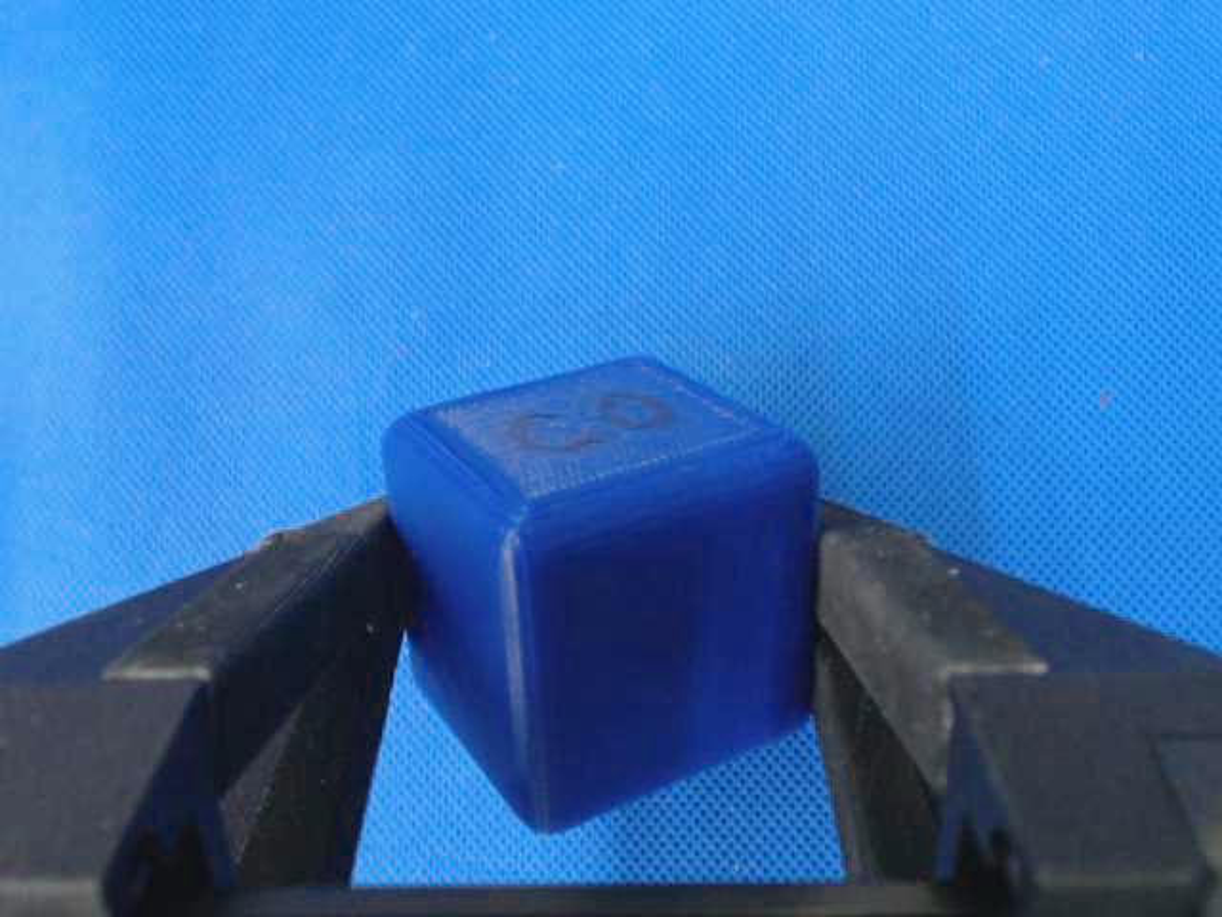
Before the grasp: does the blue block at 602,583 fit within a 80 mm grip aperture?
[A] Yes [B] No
A
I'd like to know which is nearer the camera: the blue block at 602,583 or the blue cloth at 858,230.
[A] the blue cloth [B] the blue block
B
